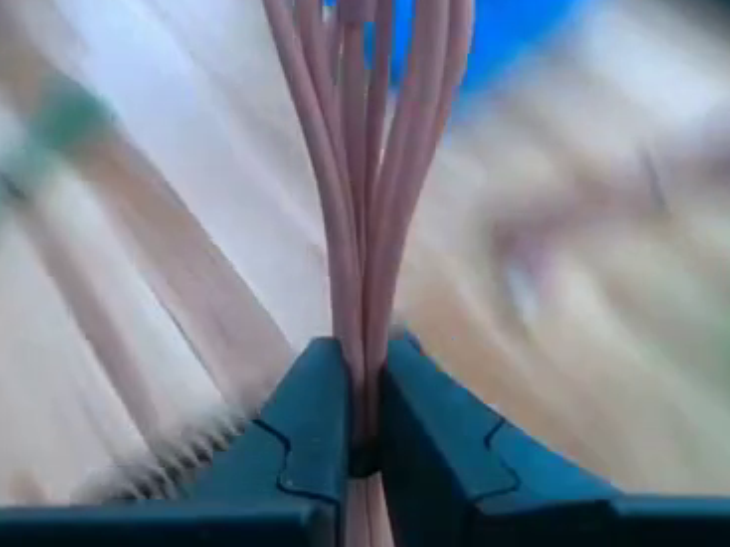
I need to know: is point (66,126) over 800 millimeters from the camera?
No.
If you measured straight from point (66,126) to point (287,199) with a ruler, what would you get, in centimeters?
16.7 centimeters.
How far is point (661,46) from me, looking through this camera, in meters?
0.402 meters.
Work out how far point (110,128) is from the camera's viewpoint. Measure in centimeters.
40.6 centimeters.
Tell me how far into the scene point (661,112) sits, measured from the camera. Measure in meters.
0.383 meters.
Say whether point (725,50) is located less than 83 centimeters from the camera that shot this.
Yes.
